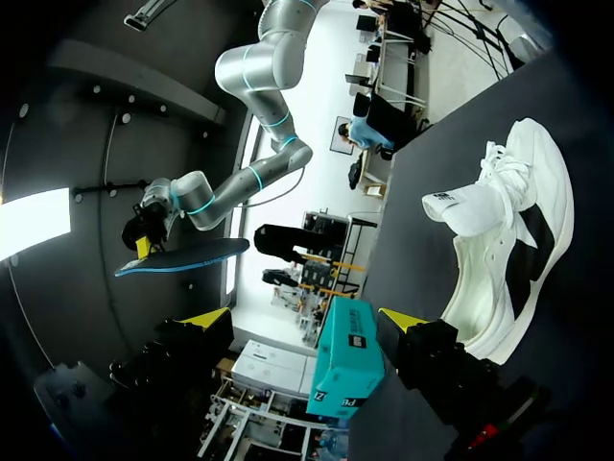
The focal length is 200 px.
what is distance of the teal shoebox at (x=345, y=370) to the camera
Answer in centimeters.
About 42.8 centimeters.

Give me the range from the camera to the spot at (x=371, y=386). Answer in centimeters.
About 43.1 centimeters.

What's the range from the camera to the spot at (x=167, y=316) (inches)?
About 106.2 inches.

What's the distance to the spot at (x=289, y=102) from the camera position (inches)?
About 117.2 inches.

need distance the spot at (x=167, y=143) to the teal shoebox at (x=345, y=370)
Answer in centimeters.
About 302.2 centimeters.

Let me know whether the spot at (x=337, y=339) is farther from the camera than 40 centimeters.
Yep.

